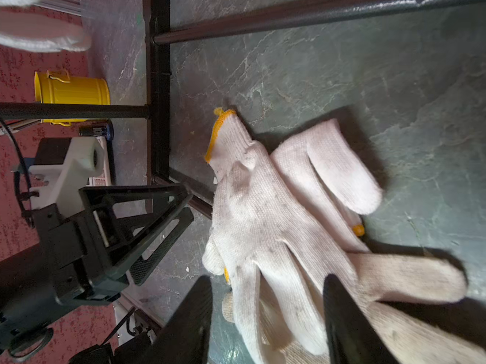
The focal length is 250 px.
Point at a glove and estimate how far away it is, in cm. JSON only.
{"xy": [268, 239], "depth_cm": 17.4}
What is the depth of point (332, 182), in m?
0.17
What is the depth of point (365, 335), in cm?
6.5
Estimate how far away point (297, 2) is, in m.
0.20
